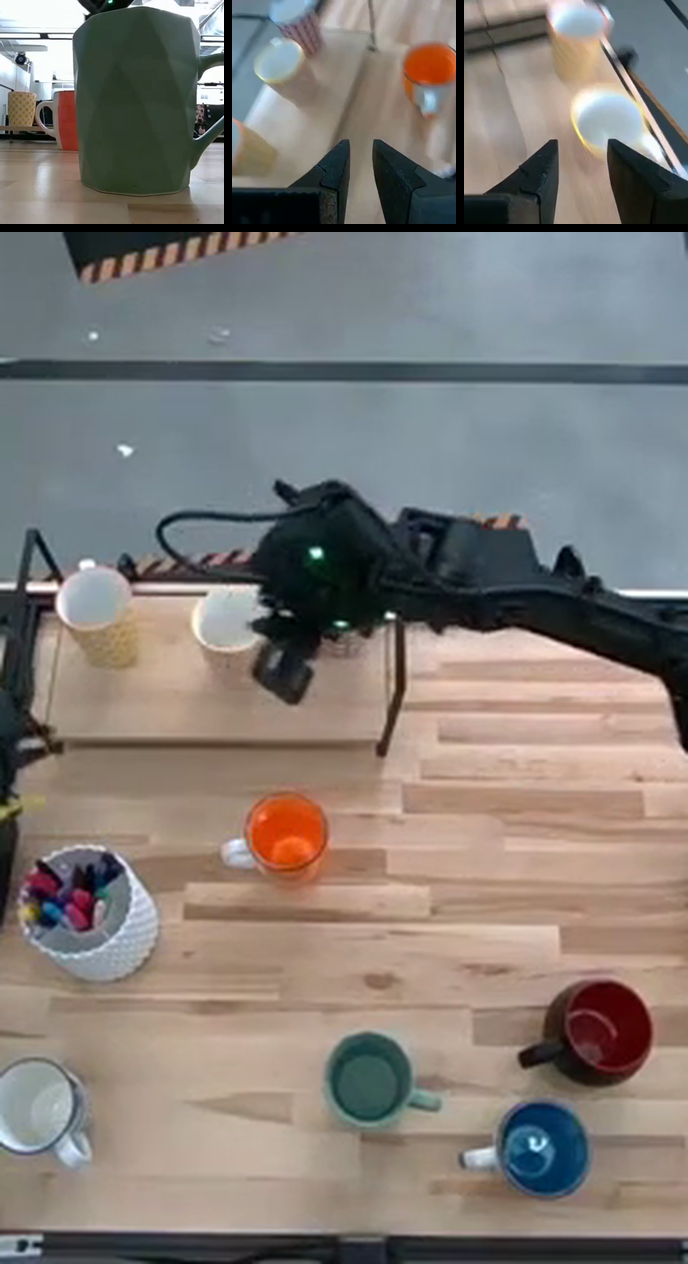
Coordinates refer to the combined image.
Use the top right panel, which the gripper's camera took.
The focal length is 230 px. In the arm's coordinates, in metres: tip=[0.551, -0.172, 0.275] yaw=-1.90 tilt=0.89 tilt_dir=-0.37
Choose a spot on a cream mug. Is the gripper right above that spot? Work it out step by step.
Cream mug: at (606, 120)
Spot straight below the gripper: (563, 208)
Error right in the image ≈ 0.051 m
Error up in the image ≈ 0.097 m
Image right, in the arm's axes = (cos(yaw), sin(yaw)) = (cos(-1.90), sin(-1.90)) = (-0.323, -0.946)
Image up, in the arm's axes = (-sin(yaw), cos(yaw)) = (0.946, -0.323)
Move = error right · image right + error up · image up = 0.051 · (-0.323, -0.946) + 0.097 · (0.946, -0.323) = (0.075, -0.080) m
New position = tip + move = (0.551, -0.172) + (0.075, -0.080) = (0.626, -0.252) m
Distance to move = √(0.075² + (-0.080)²) = 0.110 m
Lined up (within 0.02 m)? 0.110 ≥ 0.02, so no
